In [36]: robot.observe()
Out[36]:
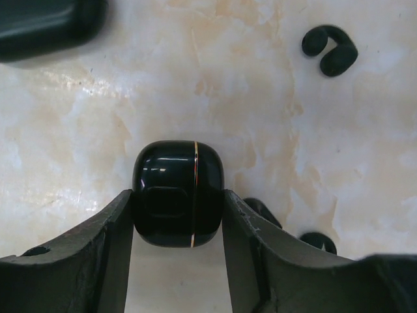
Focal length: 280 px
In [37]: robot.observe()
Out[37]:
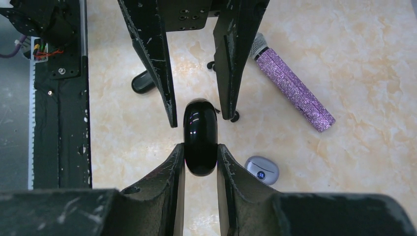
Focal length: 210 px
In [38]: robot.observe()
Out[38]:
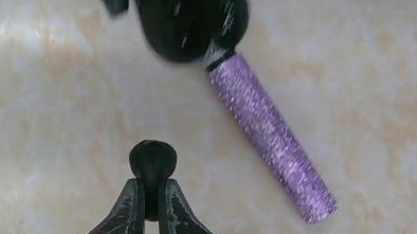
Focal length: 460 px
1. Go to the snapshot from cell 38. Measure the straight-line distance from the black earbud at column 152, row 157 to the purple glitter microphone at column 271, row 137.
My estimate is 12.7 inches.
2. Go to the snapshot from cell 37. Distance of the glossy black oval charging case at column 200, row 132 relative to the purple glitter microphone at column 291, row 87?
About 12.2 inches.
